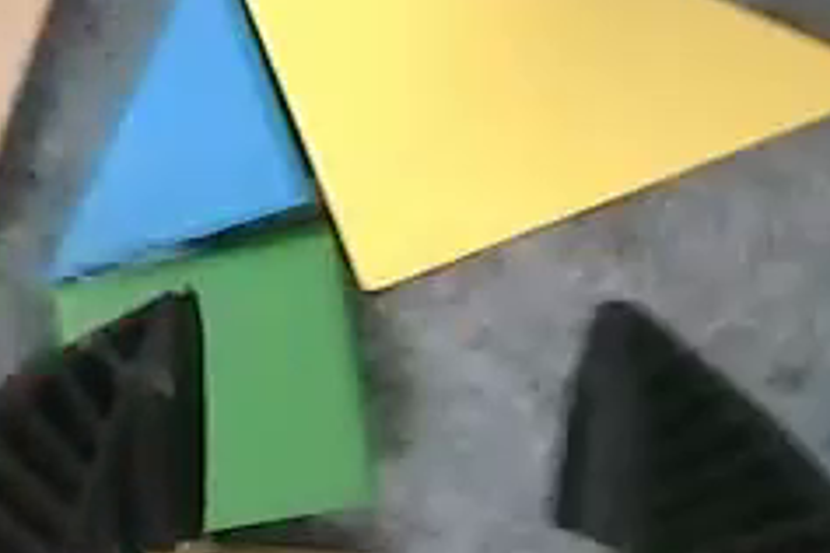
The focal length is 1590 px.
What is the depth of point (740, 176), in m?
0.20
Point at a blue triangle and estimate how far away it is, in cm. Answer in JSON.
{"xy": [197, 162], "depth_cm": 18.6}
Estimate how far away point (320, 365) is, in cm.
19.2
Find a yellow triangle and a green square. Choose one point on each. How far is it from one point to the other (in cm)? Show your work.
Yellow triangle: pixel (485, 75), depth ≈ 18.5 cm
Green square: pixel (292, 453), depth ≈ 19.5 cm
Difference across the image ≈ 5.1 cm
Depth difference = 19.5 - 18.5 = 1.0 cm
Straight-line distance = √(difference across the image² + depth difference²) = √(5.1² + 1.0²) = 5.2 cm
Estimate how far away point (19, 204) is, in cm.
19.6
